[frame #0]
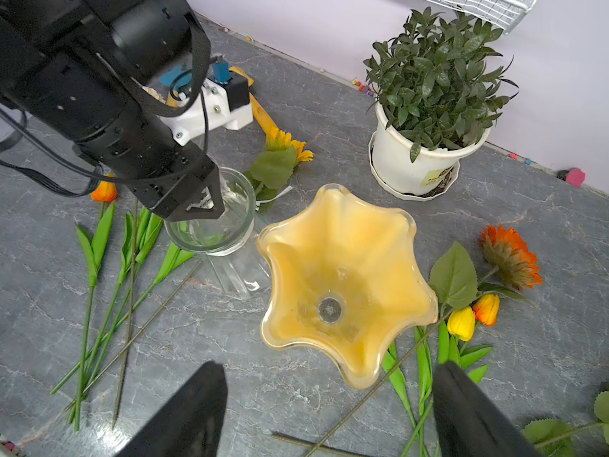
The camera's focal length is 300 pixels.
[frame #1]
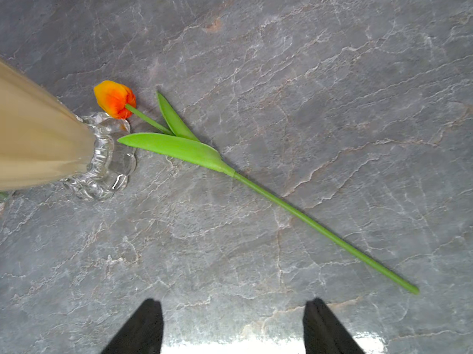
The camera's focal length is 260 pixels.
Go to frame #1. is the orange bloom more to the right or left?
left

